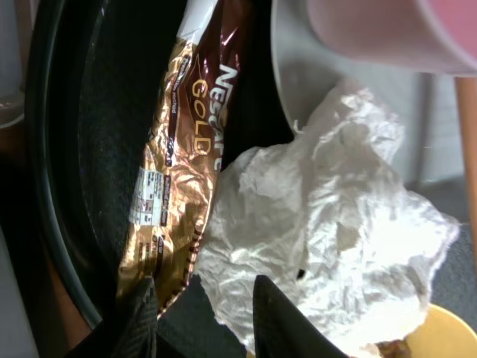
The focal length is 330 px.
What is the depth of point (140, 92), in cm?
15.2
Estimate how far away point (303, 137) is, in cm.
12.6
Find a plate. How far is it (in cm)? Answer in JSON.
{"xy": [417, 93], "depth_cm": 16.2}
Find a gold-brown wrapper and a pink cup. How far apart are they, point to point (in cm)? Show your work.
Gold-brown wrapper: at (183, 148), depth ≈ 13.6 cm
Pink cup: at (452, 36), depth ≈ 7.0 cm
Offset across the image ≈ 6.6 cm
Depth offset = 13.6 − 7.0 = 6.6 cm
Total distance = √(offset across the image² + depth offset²) = √(6.6² + 6.6²) = 9.3 cm
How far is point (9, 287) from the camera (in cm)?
17.3
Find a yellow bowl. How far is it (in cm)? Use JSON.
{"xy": [443, 338], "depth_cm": 16.1}
